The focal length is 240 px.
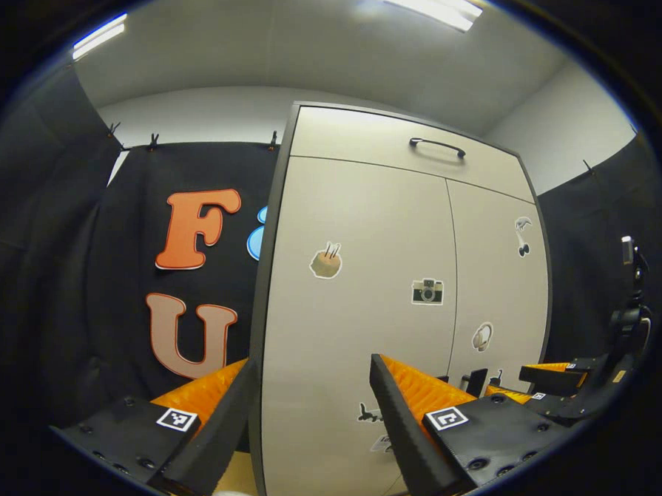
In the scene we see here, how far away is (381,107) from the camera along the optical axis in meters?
1.750

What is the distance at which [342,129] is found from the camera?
14.71 inches

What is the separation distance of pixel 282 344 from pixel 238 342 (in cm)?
43.2

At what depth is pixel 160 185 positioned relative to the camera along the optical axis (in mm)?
700

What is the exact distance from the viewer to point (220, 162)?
0.780m

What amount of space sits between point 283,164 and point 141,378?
0.872 meters

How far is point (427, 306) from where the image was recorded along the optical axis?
289 millimetres

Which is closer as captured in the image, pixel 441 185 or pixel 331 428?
pixel 331 428

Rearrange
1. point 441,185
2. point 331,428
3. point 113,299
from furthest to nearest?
point 113,299
point 441,185
point 331,428

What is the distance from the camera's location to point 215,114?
1.391m

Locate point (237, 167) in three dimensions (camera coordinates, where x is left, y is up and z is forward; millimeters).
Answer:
(340, 343, 781)

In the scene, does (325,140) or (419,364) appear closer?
(419,364)

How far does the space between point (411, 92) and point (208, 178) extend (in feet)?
6.525

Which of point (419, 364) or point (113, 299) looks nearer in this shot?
point (419, 364)

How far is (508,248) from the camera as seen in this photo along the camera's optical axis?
333mm

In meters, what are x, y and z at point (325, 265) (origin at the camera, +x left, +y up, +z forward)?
(0.006, -0.024, 0.292)

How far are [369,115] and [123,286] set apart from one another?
2.954 feet

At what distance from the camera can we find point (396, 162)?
35.9 cm

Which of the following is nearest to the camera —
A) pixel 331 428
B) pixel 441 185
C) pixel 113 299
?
pixel 331 428

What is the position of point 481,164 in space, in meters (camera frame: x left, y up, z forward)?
(-0.315, 0.196, 0.390)

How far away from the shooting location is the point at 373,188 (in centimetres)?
33.7

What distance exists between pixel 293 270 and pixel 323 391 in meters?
0.180

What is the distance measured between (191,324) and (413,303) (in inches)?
24.51
